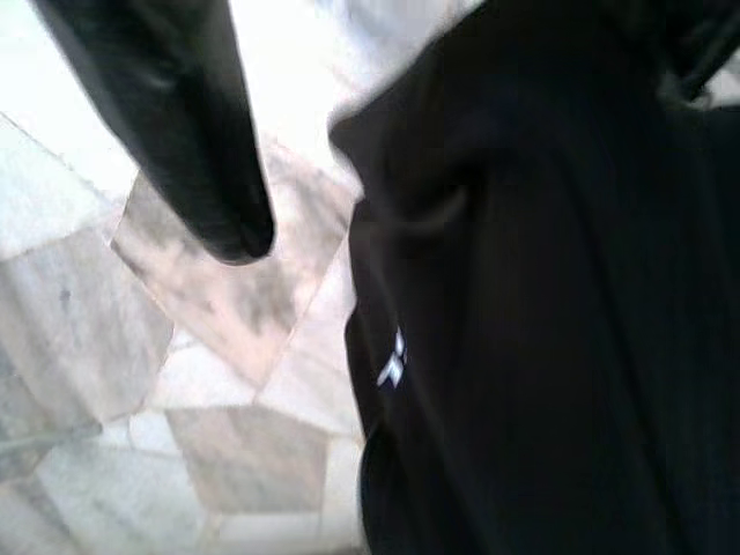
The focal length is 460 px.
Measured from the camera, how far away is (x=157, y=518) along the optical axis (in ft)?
2.98

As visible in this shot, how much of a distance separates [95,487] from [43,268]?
0.45 m

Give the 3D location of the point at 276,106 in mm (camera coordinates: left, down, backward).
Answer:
(129, -244, -636)

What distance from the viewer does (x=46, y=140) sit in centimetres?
64.1

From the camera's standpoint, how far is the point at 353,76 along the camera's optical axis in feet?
2.06

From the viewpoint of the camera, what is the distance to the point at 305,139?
0.66 m

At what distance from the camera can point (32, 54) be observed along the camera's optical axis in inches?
23.84

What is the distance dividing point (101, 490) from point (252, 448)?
0.31 metres

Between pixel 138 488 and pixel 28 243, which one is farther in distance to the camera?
pixel 138 488

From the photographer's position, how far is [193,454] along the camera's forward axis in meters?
0.86

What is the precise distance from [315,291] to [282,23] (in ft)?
1.27

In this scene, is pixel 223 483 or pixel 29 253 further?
pixel 223 483

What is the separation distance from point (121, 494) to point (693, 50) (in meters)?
1.07

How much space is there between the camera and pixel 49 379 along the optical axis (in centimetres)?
78.5

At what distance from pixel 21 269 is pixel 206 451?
0.44m

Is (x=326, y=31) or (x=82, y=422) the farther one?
(x=82, y=422)

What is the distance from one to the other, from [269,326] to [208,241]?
71.0 cm

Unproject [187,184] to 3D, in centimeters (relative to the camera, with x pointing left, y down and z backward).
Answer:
(2.6, -1.4, -6.5)

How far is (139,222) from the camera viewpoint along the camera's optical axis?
688 millimetres

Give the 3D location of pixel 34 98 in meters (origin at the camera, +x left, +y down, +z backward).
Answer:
(0.458, -0.251, -0.623)

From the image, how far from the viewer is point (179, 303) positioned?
74.3 centimetres
